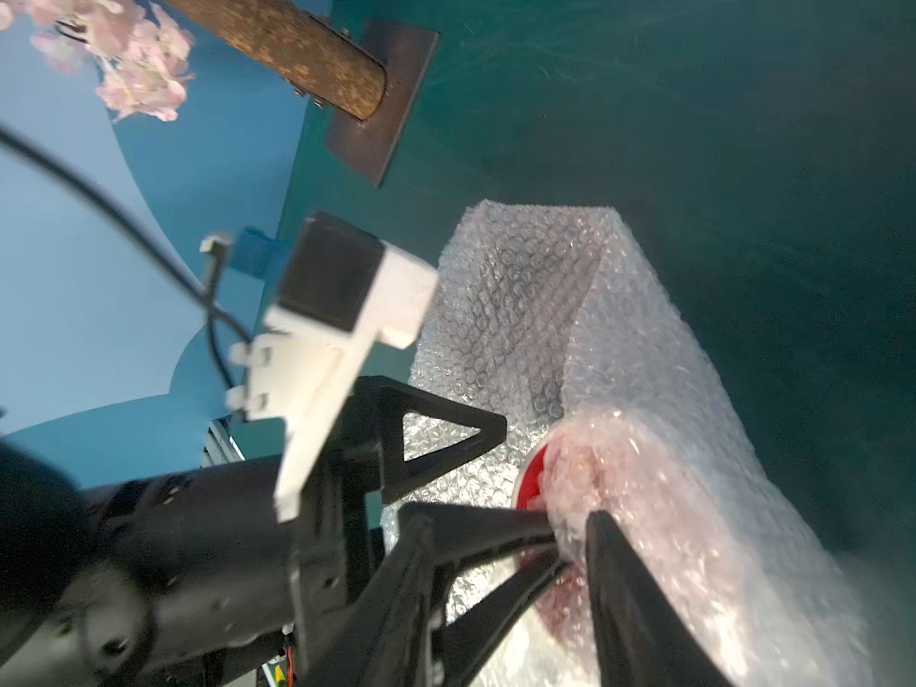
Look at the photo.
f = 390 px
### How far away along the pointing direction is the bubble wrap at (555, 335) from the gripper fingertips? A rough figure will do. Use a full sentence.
Only counting the approach direction, the bubble wrap at (555, 335) is forward of the fingertip plane by 156 mm.

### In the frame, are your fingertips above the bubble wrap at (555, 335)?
No.

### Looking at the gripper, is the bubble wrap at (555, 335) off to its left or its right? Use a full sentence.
Measured against the claw, the bubble wrap at (555, 335) lies right.

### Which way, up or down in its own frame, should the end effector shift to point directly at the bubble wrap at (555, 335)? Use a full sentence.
For pointing at the bubble wrap at (555, 335), the required vertical shift in gripper coordinates is down.

